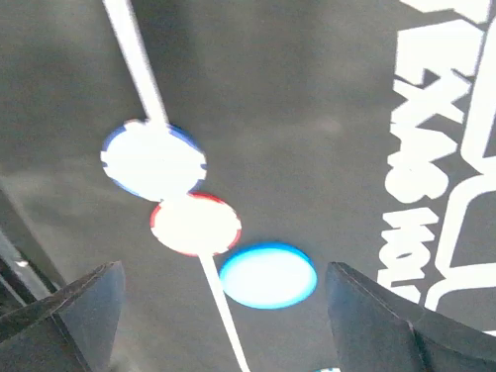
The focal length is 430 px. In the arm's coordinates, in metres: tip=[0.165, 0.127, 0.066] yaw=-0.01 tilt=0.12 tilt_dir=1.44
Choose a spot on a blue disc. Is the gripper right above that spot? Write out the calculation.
Blue disc: pixel (267, 274)
Where the gripper would land: (221, 175)
Gap right in the picture ≈ 0.024 m
Gap up in the picture ≈ -0.067 m
Picture right, in the arm's axes = (cos(yaw), sin(yaw)) = (cos(-0.01), sin(-0.01)) = (1.000, -0.010)
Picture up, in the arm's axes = (-sin(yaw), cos(yaw)) = (0.010, 1.000)
Move = gap right × picture right + gap up × picture up = 0.024 × (1.000, -0.010) + (-0.067) × (0.010, 1.000) = (0.023, -0.067) m
Target = tip + move = (0.165, 0.127) + (0.023, -0.067) = (0.188, 0.060) m
Length of the move = √(0.023² + (-0.067)²) = 0.071 m
Lined up (within 0.02 m)? 0.071 ≥ 0.02, so no
